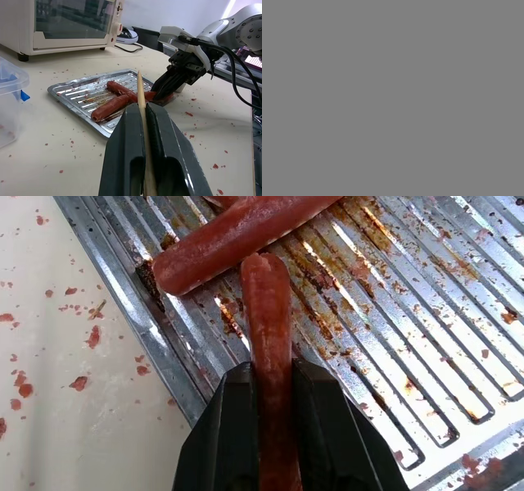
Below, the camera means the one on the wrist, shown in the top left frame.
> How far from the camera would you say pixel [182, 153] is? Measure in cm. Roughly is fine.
The depth is 6 cm.
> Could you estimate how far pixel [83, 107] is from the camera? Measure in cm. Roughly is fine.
That's 25 cm.
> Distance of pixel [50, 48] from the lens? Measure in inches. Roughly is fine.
Roughly 14 in.
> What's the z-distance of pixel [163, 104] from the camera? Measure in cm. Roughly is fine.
32 cm, roughly.
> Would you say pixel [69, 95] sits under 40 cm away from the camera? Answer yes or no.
yes
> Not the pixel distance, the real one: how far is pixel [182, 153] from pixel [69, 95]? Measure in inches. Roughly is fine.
Roughly 9 in in a straight line.
